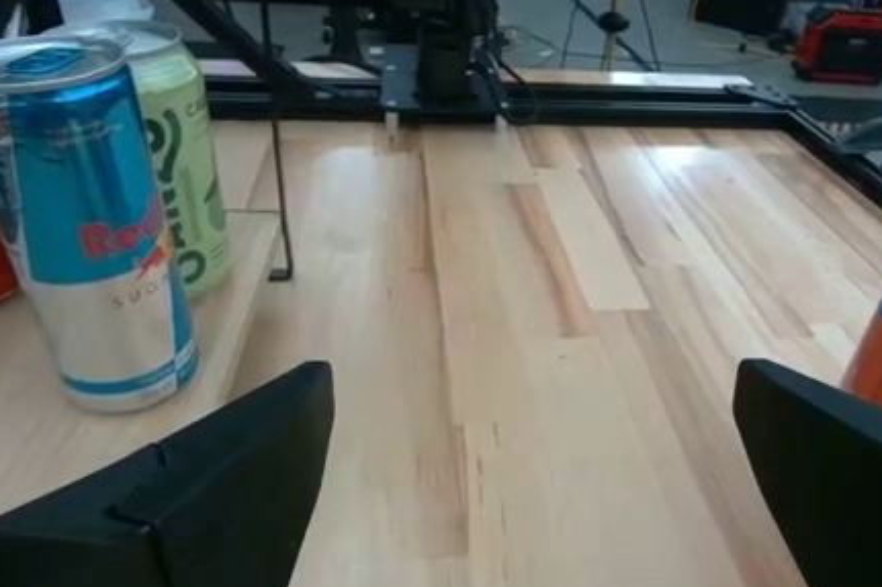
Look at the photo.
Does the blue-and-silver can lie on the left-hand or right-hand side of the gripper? Left
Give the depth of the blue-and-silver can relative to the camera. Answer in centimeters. 21.3 cm
